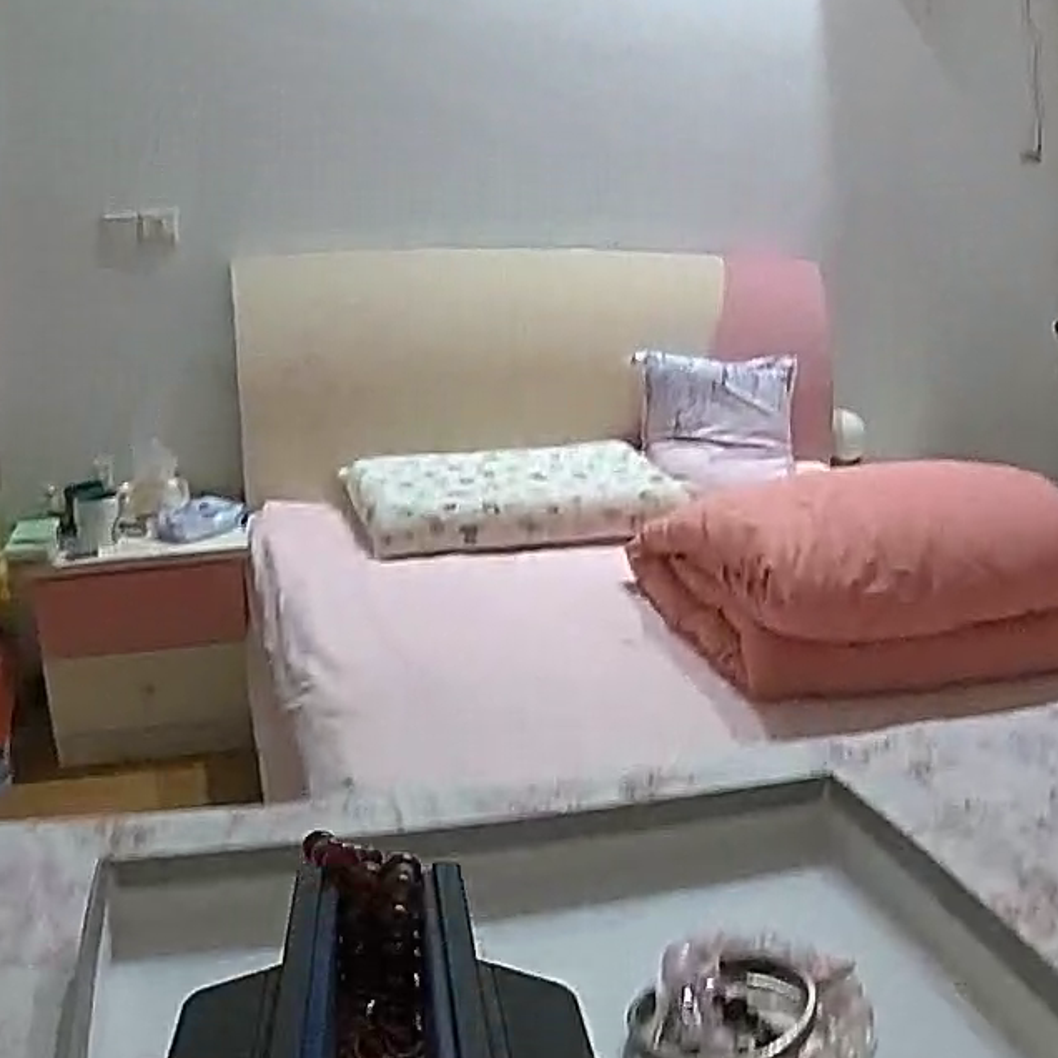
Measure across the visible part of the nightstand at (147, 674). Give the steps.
Actual size ≈ 47.0 cm
Edges: (134, 540), (156, 759)
Size in the image = √((156 - 134)² + (759 - 540)²) = 220 px
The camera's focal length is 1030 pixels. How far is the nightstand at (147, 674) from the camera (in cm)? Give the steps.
Distance from the camera = focal length × actual size / size in the image = 1030 × 47.0 / 220 = 220.0 cm
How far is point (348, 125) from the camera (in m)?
2.132
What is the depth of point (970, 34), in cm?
227.0
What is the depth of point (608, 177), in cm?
226.4
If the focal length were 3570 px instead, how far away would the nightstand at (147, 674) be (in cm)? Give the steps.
Distance from the camera = focal length × actual size / size in the image = 3570 × 47.0 / 220 = 762.7 cm
